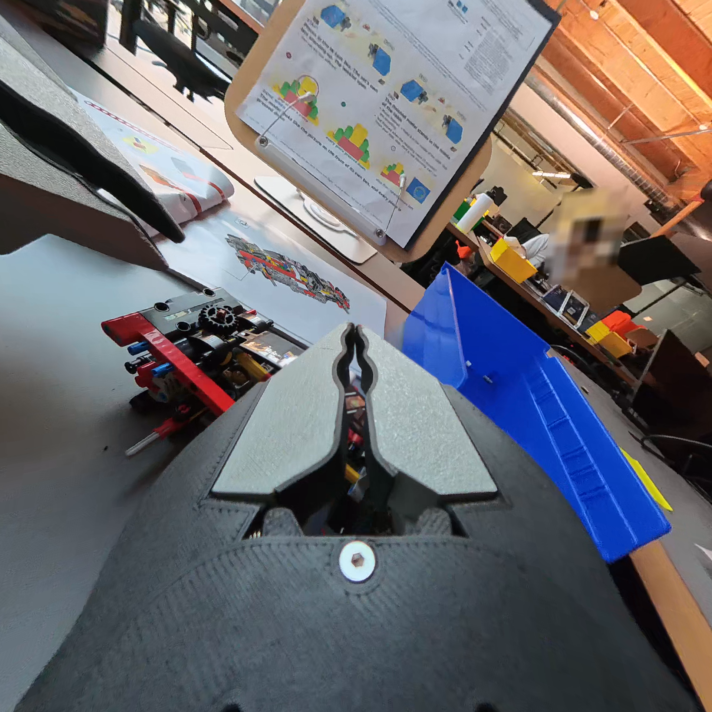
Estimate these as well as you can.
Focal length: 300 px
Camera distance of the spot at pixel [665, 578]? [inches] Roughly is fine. Depth: 11 inches.
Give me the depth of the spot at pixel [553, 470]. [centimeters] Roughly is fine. I'd say 33 centimeters.
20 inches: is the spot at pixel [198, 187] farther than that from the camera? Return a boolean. false
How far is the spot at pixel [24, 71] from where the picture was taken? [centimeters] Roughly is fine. Roughly 12 centimeters.
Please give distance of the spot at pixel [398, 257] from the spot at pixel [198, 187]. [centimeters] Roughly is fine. They're about 27 centimeters apart.
